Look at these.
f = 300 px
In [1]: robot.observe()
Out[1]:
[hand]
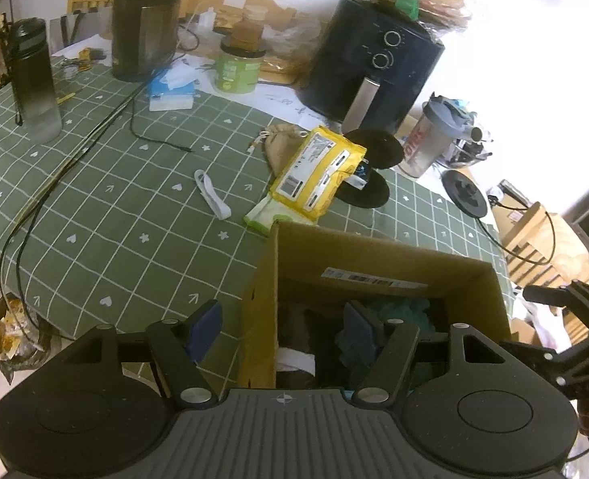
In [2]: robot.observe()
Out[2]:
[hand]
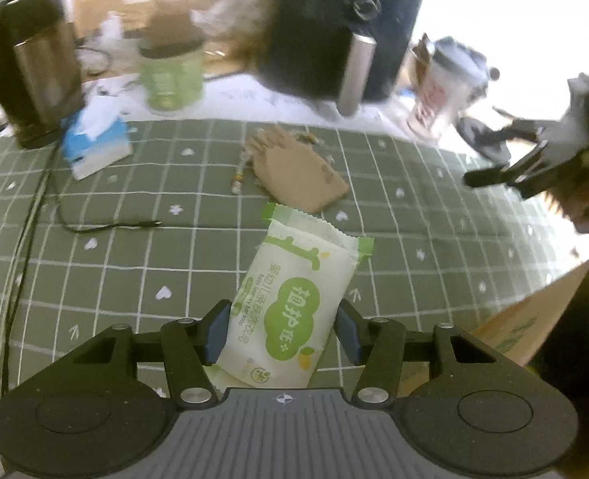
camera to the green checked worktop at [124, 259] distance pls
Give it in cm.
27.5 cm.

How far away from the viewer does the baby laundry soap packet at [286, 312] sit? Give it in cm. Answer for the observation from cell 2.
12.0 cm.

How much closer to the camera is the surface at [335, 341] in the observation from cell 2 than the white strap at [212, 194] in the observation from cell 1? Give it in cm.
14.2 cm.

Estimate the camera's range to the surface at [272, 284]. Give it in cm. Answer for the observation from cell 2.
12.4 cm.

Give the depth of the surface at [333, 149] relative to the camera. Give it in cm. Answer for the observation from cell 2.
41.5 cm.

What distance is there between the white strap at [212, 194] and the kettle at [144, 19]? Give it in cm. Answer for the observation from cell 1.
40.9 cm.

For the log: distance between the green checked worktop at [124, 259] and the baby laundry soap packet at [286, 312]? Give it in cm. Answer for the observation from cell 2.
23.2 cm.

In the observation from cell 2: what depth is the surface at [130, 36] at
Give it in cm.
46.1 cm.

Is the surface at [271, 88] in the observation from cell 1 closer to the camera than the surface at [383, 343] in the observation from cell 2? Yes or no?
No.

